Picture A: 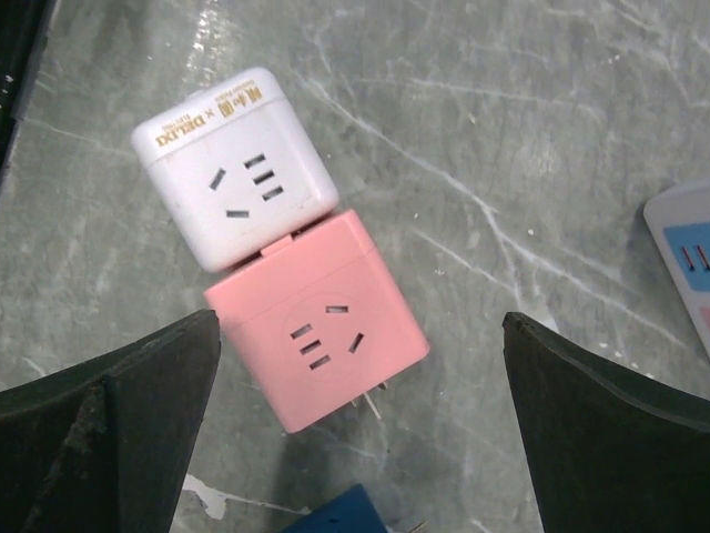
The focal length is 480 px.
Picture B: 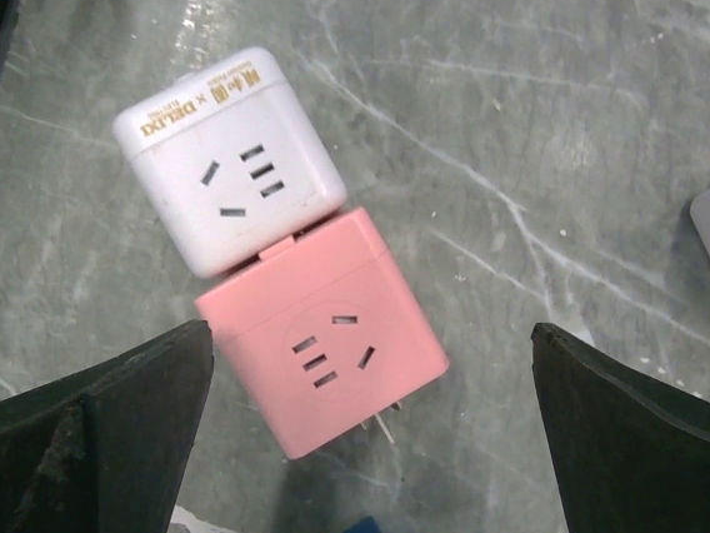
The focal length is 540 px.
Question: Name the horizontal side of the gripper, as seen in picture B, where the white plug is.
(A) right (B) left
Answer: B

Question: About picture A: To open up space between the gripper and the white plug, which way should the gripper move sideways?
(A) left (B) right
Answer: B

